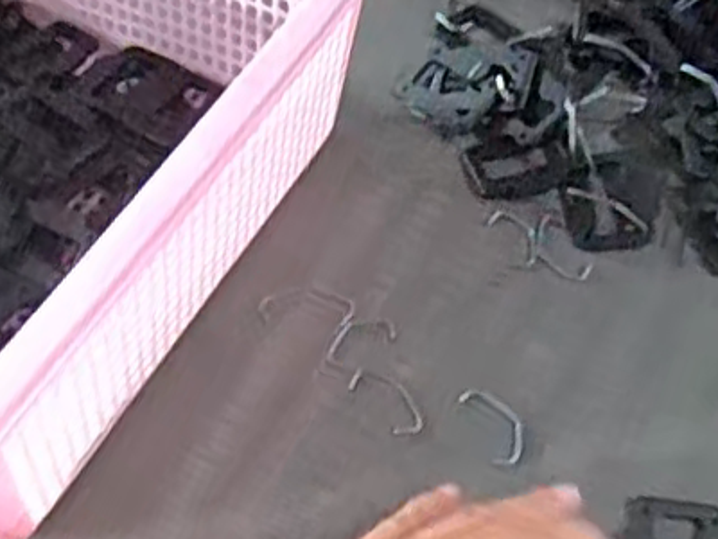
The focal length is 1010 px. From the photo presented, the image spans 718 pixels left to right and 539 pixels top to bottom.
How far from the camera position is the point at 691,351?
0.423 meters

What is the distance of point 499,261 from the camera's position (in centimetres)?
45.3

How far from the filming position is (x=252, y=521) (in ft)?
1.246

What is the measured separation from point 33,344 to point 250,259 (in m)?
0.184

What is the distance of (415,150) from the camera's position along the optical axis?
49.0 cm

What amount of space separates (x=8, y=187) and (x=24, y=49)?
0.318 feet

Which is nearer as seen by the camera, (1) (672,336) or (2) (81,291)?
(2) (81,291)

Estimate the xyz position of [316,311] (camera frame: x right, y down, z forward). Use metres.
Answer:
(-0.018, 0.018, 0.436)

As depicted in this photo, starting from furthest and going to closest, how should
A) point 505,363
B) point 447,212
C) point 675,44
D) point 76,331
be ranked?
point 675,44, point 447,212, point 505,363, point 76,331

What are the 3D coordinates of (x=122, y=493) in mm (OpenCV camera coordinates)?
(-92, 87, 389)

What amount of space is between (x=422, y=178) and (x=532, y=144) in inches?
2.15

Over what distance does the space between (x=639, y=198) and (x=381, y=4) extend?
0.614 feet

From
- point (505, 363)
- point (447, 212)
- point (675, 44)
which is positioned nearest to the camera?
point (505, 363)

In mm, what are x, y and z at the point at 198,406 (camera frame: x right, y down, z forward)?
(-65, 56, 406)

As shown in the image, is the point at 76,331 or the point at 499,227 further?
the point at 499,227

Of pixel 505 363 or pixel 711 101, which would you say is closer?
pixel 505 363

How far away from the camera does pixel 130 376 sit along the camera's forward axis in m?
0.389

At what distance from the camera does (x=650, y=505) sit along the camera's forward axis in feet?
1.259

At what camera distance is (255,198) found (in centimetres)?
43.4

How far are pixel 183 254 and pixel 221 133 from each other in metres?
0.072

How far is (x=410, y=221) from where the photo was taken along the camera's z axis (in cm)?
46.8

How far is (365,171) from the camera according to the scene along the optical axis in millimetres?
483

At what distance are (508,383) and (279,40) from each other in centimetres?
16.9
